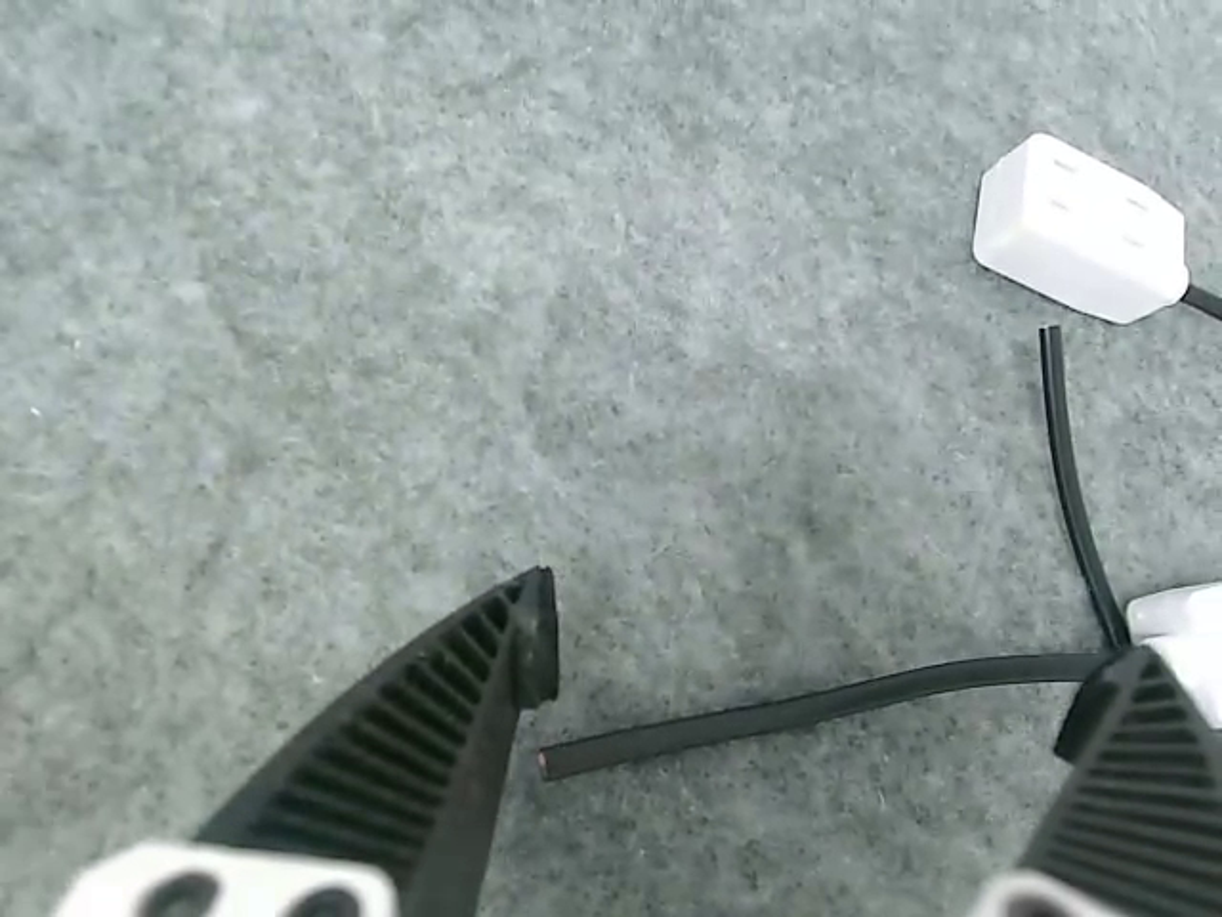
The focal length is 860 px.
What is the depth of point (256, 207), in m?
0.16
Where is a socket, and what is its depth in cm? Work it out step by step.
Pixel: (1079, 230)
Endpoints: (1071, 307), (1135, 179)
Size in the image = sqrt((1135 - 1071)^2 + (307 - 179)^2) = 143 px
Physical size: about 3.3 cm
Distance from the camera = focal length * physical size / size in the image = 860 * 3.3 / 143 = 19.8 cm
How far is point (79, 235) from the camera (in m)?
0.15
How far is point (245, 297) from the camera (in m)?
0.16
